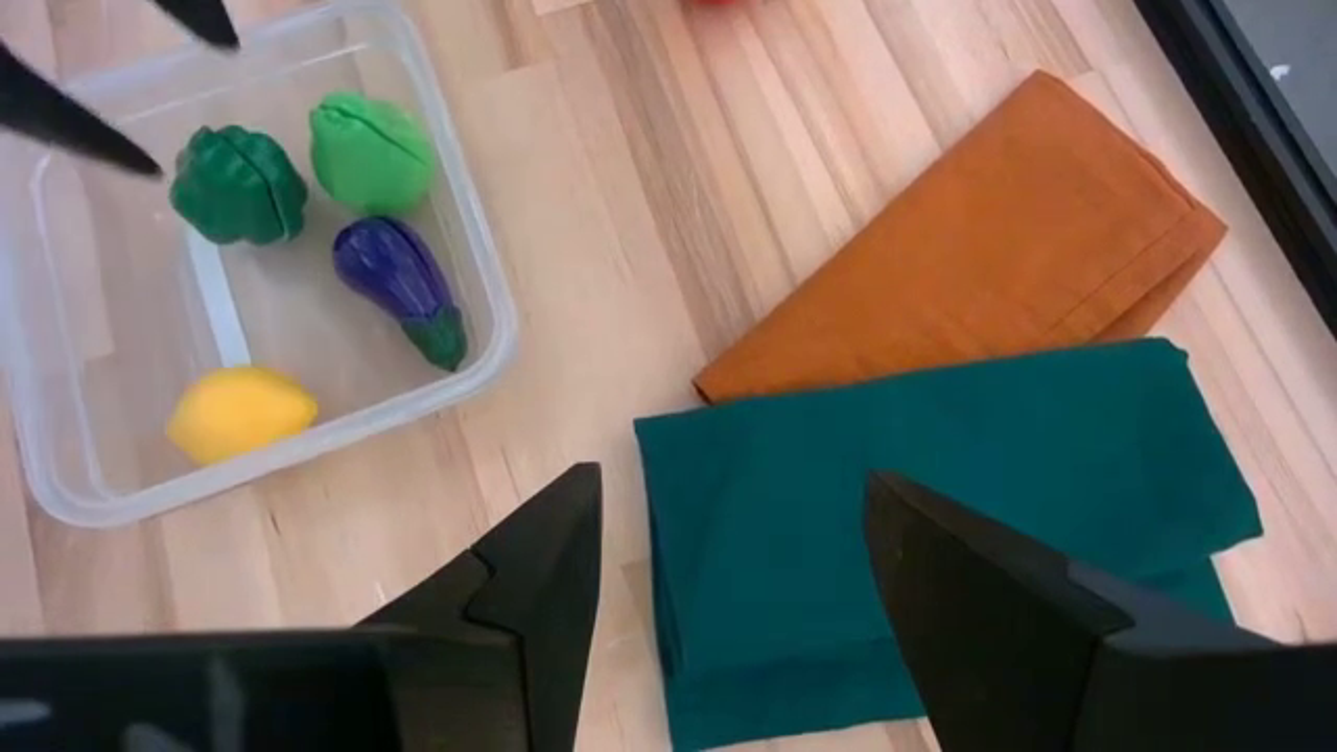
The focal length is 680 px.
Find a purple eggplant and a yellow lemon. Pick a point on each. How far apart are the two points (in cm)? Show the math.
Purple eggplant: at (387, 268), depth: about 27.5 cm
Yellow lemon: at (243, 408), depth: about 25.5 cm
Offset in the image plane: about 7.3 cm
Depth offset = 27.5 - 25.5 = 2.0 cm
Distance = sqrt(offset in the image plane^2 + depth offset^2) = sqrt(7.3^2 + 2.0^2) = 7.6 cm
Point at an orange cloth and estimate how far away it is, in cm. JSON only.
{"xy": [1037, 249], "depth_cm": 30.7}
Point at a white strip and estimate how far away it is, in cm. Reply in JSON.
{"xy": [205, 262], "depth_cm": 31.0}
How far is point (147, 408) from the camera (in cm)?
29.5
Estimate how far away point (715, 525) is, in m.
0.27
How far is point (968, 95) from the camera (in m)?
0.34
